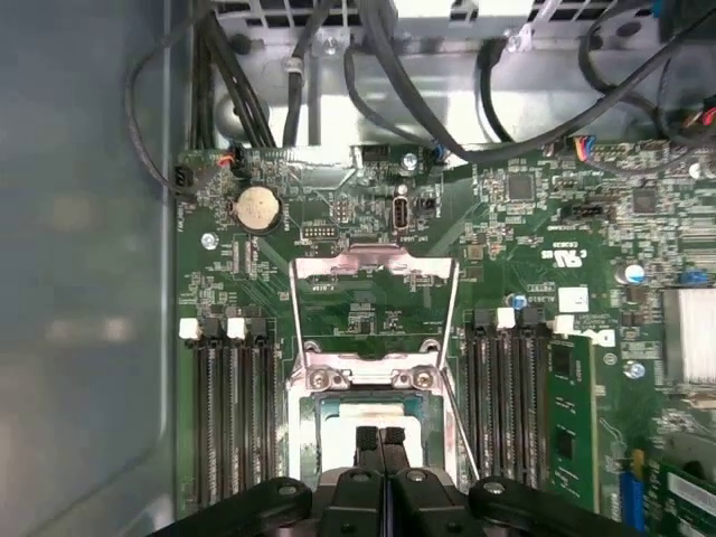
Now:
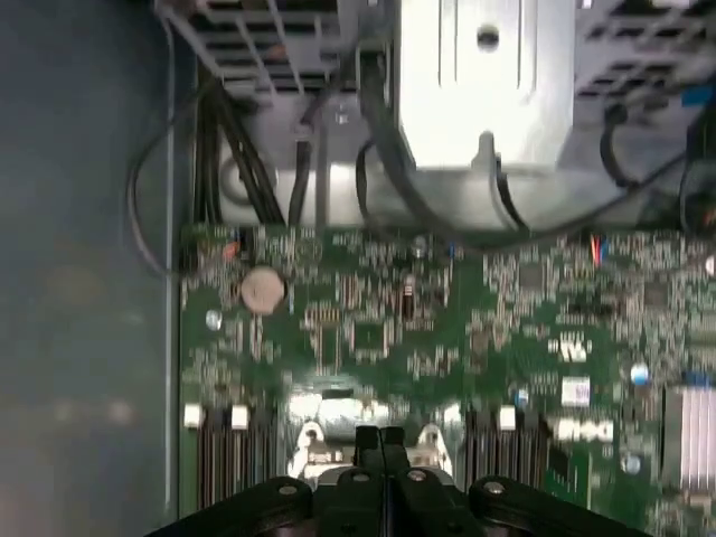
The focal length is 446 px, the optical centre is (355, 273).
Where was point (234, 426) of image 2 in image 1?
[231, 340]
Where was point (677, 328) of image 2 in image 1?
[668, 232]
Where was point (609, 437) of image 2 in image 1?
[610, 345]
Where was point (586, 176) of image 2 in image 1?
[569, 96]
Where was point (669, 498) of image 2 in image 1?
[676, 404]
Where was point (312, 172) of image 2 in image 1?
[304, 103]
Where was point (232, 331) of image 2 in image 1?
[227, 253]
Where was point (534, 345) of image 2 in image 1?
[528, 253]
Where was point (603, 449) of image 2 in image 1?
[606, 357]
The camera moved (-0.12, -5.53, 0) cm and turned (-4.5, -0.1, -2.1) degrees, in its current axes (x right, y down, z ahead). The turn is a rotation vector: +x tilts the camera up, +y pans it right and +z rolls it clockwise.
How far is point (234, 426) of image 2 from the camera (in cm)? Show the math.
In image 1: (231, 340)
Lens distortion: small
Without the rotation = (231, 340) rotated by (4.5, 0.1, 2.1) degrees = (231, 300)
Parallax in y = 300 - 426 = -126 px
Pixels from centre = 300 - 273 = 27 px
Depth = (focal length * move down - pixels from centre * move ahead) / parallax = (446 * (-5.53) - 27 * 0) / (-126) = (-2466.38 - 0) / (-126) = -2466.38 / (-126) = 19.6 cm
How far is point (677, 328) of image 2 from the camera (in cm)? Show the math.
In image 1: (668, 232)
Lens distortion: small
Without the rotation = (668, 232) rotated by (4.5, 0.1, 2.1) degrees = (674, 208)
Parallax in y = 208 - 328 = -120 px
Pixels from centre = 208 - 273 = -65 px
Depth = (focal length * move down - pixels from centre * move ahead) / parallax = (446 * (-5.53) - (-65) * 0) / (-120) = (-2466.38 - 0) / (-120) = -2466.38 / (-120) = 20.6 cm
